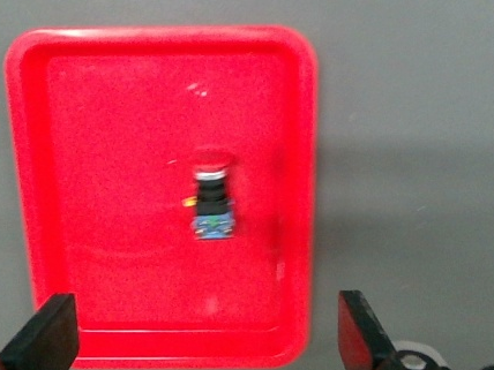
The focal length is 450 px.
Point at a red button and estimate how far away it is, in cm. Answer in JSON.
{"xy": [212, 194], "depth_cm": 40.5}
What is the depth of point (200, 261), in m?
0.45
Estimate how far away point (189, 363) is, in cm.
45.2
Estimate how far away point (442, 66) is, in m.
0.40
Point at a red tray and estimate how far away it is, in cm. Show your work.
Pixel: (61, 160)
Opposite edges: (20, 197), (313, 197)
Size in pixels = 313 - 20 = 293 px
Real size: about 26.8 cm
Depth = focal length * real size / size in pixels = 450 * 26.8 / 293 = 41.2 cm
